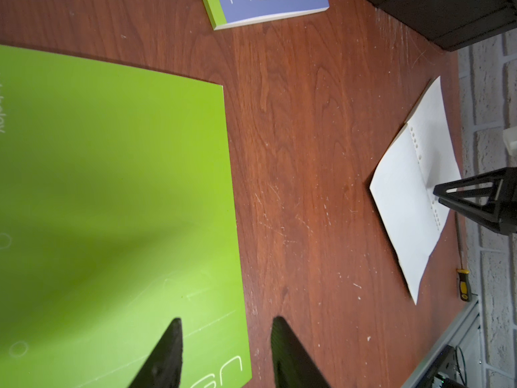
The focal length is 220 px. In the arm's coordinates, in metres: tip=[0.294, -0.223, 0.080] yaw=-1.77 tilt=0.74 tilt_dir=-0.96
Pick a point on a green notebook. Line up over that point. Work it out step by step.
Green notebook: at (73, 154)
Going straight down, the gripper lands at: (179, 280)
Gap right in the image ≈ -0.060 m
Gap up in the image ≈ 0.073 m
Image right, in the arm's axes = (cos(yaw), sin(yaw)) = (cos(-1.77), sin(-1.77)) = (-0.198, -0.980)
Image up, in the arm's axes = (-sin(yaw), cos(yaw)) = (0.980, -0.198)
Move = gap right × image right + gap up × image up = -0.060 × (-0.198, -0.980) + 0.073 × (0.980, -0.198) = (0.083, 0.044) m
Target = tip + move = (0.294, -0.223) + (0.083, 0.044) = (0.377, -0.179) m
Distance to move = √(0.083² + 0.044²) = 0.094 m
Lined up before moving (within 0.02 m)? 0.094 ≥ 0.02, so no
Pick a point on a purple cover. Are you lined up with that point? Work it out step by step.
Purple cover: at (242, 4)
Going straight down, the gripper lands at: (179, 280)
Gap right in the image ≈ 0.047 m
Gap up in the image ≈ 0.193 m
Image right, in the arm's axes = (cos(yaw), sin(yaw)) = (cos(-1.77), sin(-1.77)) = (-0.198, -0.980)
Image up, in the arm's axes = (-sin(yaw), cos(yaw)) = (0.980, -0.198)
Move = gap right × image right + gap up × image up = 0.047 × (-0.198, -0.980) + 0.193 × (0.980, -0.198) = (0.180, -0.084) m
Target = tip + move = (0.294, -0.223) + (0.180, -0.084) = (0.474, -0.307) m
Distance to move = √(0.180² + (-0.084)²) = 0.199 m
Lined up (within 0.02 m)? 0.199 ≥ 0.02, so no
